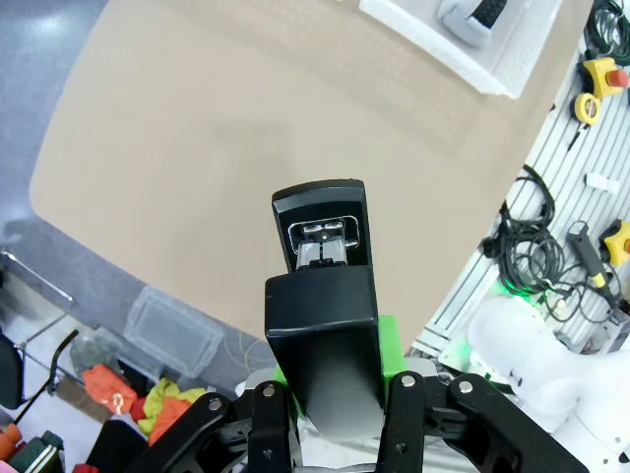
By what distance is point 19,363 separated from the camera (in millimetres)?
999

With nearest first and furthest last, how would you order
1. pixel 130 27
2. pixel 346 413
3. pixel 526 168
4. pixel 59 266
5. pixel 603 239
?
pixel 346 413, pixel 130 27, pixel 526 168, pixel 603 239, pixel 59 266

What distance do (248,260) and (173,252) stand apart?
0.321 feet

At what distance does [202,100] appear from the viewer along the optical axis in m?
0.383

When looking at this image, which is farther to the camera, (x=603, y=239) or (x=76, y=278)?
(x=76, y=278)

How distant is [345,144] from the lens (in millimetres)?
413

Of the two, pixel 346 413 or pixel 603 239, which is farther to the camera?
pixel 603 239

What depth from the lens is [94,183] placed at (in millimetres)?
396

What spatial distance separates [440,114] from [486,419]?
405 millimetres

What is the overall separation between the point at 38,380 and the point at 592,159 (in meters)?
2.521

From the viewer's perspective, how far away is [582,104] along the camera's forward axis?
51.0 cm

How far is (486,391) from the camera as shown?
92mm

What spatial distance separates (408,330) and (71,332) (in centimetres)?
157.7

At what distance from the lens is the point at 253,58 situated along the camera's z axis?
37.4cm

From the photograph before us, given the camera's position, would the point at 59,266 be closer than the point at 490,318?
No

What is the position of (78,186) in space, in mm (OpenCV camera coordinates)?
(-314, -74, 394)

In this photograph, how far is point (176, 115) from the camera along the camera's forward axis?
38.4 cm

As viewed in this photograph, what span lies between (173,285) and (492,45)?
534 mm

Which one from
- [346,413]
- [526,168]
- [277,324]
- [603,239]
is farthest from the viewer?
[603,239]

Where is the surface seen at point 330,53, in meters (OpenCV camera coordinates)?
(0.016, -0.222, 0.380)

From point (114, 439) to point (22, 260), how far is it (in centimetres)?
94.2

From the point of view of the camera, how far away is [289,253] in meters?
0.124

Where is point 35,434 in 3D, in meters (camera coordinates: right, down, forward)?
(-1.772, 1.205, 1.502)
